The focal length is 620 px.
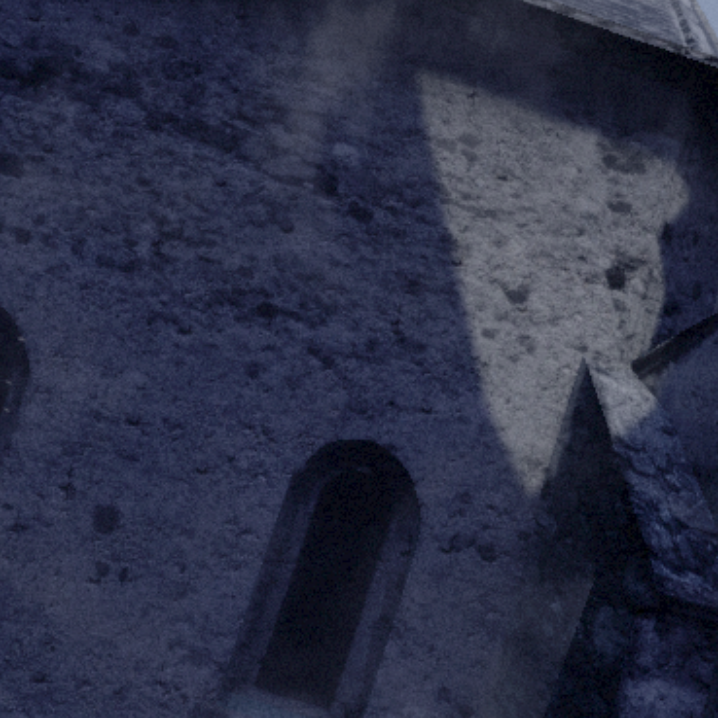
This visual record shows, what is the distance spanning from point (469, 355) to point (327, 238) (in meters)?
1.32

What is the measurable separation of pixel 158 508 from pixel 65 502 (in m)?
0.63

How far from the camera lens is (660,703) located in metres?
3.43

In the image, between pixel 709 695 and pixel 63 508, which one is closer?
pixel 709 695

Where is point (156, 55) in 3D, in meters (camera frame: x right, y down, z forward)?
(-1.46, -2.22, 4.53)

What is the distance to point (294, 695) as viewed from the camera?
4.58 metres

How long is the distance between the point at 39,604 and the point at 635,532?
3879 millimetres

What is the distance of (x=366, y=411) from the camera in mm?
4426

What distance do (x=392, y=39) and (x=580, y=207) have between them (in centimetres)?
187

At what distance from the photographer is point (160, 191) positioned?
4500mm

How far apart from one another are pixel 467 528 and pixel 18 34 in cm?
478

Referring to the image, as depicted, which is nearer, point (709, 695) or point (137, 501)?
point (709, 695)

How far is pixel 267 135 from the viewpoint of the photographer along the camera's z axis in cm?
450

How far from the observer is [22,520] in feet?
14.6

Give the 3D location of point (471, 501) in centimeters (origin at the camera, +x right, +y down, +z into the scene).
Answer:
(81, 99, 439)

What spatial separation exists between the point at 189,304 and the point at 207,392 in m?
0.63

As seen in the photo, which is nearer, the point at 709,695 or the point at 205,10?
the point at 709,695

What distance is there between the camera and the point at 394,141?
177 inches

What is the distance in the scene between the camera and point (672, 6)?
17.6 feet

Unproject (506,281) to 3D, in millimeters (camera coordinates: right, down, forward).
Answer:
(1084, -574, 4439)

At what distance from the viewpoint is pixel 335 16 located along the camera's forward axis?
14.8 feet
